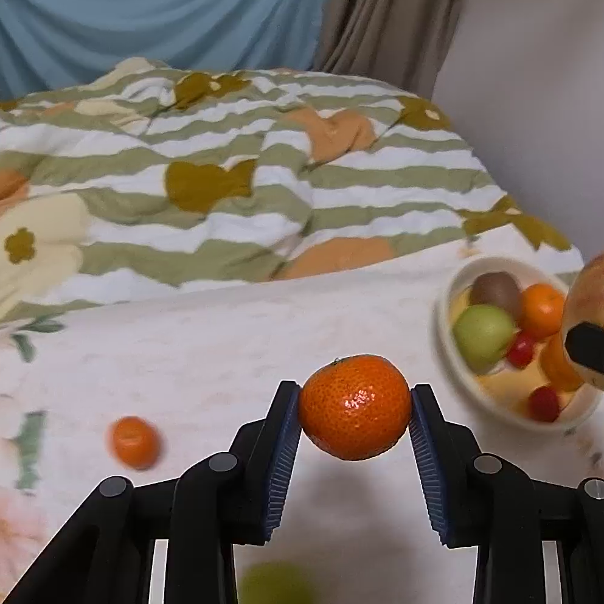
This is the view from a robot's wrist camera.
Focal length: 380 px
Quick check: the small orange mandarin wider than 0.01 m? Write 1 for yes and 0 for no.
1
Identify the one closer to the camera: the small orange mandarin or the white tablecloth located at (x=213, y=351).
It looks like the small orange mandarin is nearer.
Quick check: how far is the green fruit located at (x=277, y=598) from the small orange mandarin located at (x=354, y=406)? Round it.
The distance is about 0.15 m.
